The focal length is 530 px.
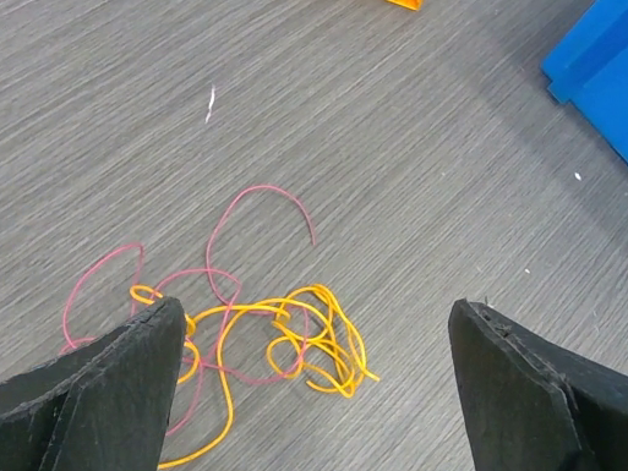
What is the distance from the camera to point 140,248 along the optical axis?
284mm

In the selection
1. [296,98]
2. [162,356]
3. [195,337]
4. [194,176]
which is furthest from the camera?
[296,98]

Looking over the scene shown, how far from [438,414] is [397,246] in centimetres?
9.6

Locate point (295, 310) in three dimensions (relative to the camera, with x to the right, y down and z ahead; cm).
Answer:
(-1.0, 4.1, 28.8)

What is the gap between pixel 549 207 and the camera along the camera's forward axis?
13.15 inches

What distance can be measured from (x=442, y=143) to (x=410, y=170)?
30 mm

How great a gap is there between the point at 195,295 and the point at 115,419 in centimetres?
18.5

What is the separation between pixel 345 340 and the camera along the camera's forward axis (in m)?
0.287

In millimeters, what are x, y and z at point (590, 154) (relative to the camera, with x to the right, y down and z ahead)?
(189, -55, 352)

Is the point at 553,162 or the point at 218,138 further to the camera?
the point at 553,162

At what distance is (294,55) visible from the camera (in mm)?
336

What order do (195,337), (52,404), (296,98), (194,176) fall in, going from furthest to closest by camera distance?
1. (296,98)
2. (194,176)
3. (195,337)
4. (52,404)

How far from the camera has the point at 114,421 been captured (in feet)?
0.323

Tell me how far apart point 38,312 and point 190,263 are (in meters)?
0.077

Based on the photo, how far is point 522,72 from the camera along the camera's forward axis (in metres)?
0.363

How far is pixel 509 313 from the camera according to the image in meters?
0.308

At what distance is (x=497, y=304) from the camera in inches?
12.12

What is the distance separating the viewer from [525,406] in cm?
9.4

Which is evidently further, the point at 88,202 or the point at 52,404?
the point at 88,202

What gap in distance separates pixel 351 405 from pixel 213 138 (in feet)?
0.553

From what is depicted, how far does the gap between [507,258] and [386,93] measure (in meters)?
0.129

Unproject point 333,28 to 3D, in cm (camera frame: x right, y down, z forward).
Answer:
(1.3, -13.5, 34.8)

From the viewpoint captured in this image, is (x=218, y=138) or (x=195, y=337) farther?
(x=218, y=138)
